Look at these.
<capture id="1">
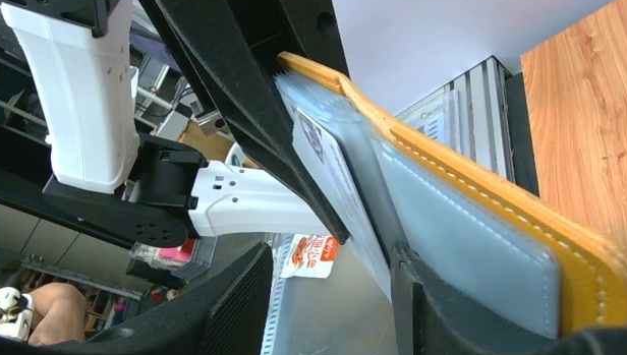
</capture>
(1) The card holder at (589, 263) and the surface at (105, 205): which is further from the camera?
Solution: surface at (105, 205)
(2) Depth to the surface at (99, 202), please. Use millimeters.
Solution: 395
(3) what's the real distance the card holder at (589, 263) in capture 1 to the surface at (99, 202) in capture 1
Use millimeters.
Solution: 399
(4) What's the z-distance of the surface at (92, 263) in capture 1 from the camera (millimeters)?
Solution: 4148
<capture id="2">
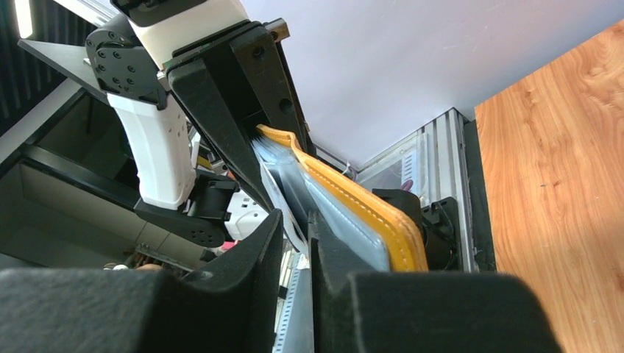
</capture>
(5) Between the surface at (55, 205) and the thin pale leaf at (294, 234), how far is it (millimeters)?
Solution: 4738
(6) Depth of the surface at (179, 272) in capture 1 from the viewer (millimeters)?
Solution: 3562
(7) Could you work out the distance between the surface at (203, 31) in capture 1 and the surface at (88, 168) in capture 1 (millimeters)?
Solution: 267
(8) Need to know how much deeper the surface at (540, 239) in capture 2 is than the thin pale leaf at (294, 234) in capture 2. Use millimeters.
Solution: 209
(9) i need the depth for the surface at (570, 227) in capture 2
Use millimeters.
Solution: 348
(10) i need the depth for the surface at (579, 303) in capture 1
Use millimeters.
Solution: 75
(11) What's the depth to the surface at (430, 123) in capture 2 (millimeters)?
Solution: 664
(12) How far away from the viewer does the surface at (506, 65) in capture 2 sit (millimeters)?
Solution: 533
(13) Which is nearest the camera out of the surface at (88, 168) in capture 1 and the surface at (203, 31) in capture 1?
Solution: surface at (203, 31) in capture 1
